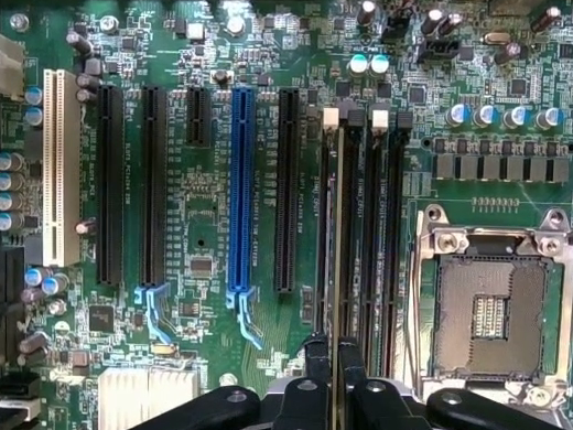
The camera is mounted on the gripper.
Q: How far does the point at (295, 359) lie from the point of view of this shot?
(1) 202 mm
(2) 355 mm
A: (1) 202 mm
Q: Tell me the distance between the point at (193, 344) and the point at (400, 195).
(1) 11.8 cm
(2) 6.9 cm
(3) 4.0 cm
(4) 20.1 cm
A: (1) 11.8 cm
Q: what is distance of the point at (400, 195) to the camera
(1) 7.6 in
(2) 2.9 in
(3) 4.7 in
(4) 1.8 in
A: (1) 7.6 in
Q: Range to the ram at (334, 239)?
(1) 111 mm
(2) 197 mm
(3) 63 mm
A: (2) 197 mm
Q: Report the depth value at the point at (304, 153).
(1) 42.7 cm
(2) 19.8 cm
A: (2) 19.8 cm
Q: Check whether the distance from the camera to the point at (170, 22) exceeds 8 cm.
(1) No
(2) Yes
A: (2) Yes
